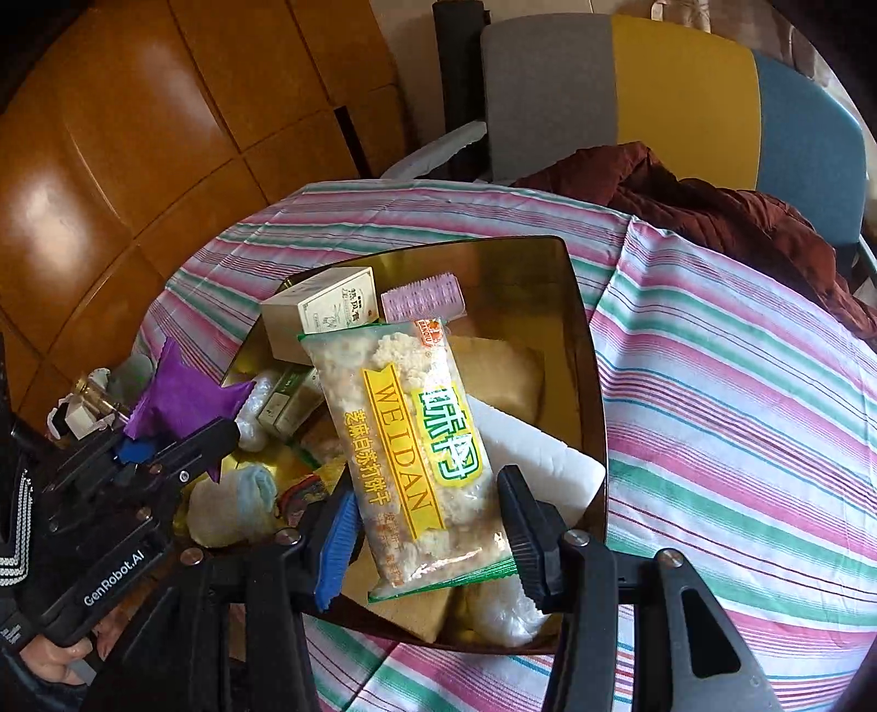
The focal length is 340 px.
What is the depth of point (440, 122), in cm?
106.5
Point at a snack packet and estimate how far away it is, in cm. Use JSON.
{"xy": [425, 480], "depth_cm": 10.8}
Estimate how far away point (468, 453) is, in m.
0.115
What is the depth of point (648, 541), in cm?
15.1
